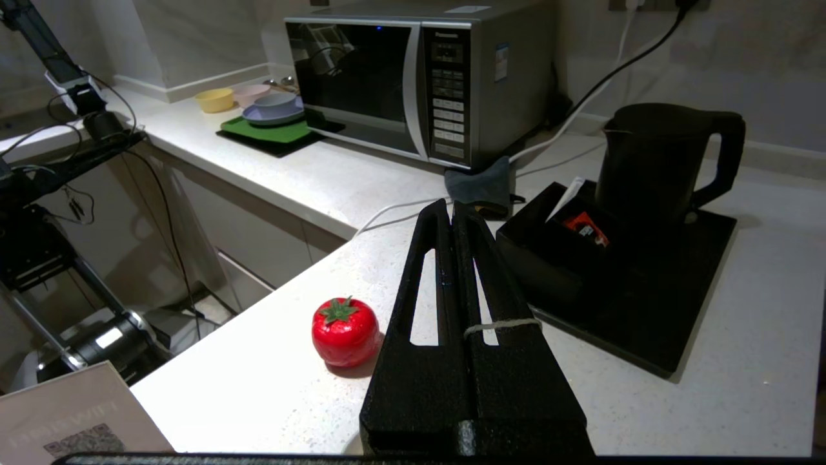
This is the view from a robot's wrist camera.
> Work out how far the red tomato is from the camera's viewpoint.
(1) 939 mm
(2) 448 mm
(2)
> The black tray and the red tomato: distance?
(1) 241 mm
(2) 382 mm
(2)
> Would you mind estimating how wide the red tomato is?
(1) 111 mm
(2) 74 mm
(2)
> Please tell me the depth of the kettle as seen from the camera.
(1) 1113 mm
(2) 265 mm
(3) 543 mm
(3)
